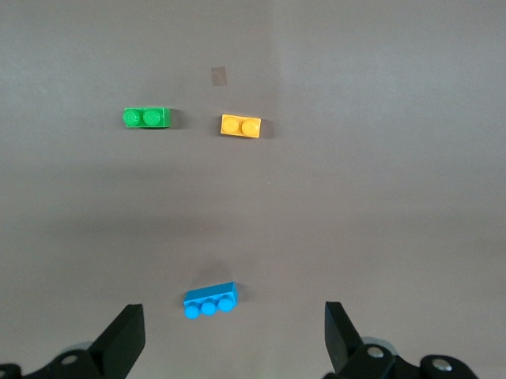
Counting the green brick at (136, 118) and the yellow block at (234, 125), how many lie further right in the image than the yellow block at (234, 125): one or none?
None
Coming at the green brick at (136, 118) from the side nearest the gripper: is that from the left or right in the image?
Right
